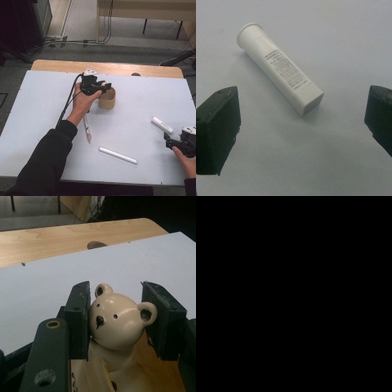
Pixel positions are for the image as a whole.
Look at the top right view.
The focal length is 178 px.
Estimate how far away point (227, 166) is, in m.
0.12
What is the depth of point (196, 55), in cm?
16.6
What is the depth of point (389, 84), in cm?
15.3
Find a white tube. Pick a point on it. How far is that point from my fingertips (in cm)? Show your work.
Where the fingertips would meet: at (304, 108), depth ~ 11.2 cm
White tube: at (280, 68), depth ~ 13.2 cm
Forward = object depth - fingertip depth = 13.2 - 11.2 = 2.0 cm
Right of the fingertips ~ -1.6 cm
Down from the fingertips ~ -2.8 cm
Total distance = sqrt(forward**2 + right**2 + down**2) = sqrt(2.0**2 + (-1.6)**2 + (-2.8)**2) = 3.8 cm
